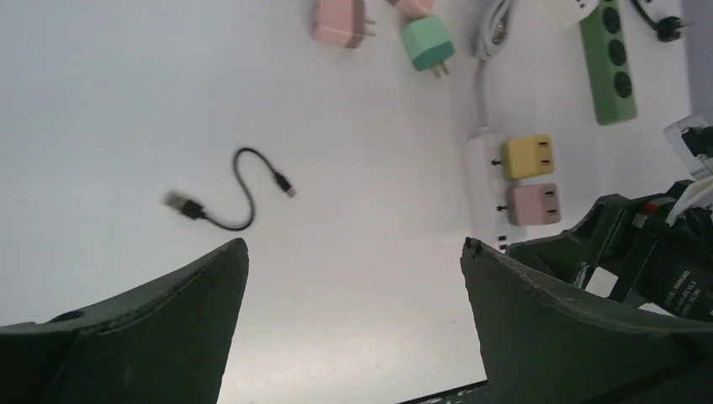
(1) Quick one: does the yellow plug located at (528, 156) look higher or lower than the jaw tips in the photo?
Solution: In the photo, the yellow plug located at (528, 156) appears higher than the jaw tips.
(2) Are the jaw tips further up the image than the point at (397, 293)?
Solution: Yes.
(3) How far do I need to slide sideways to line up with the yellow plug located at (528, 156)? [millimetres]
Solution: Centering the tool tip on the yellow plug located at (528, 156) calls for a sideways translation of 171mm to the right.
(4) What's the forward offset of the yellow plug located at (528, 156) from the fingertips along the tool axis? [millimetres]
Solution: The forward offset of the yellow plug located at (528, 156) from the gripper's fingertips along the gripper's axis is 181mm.
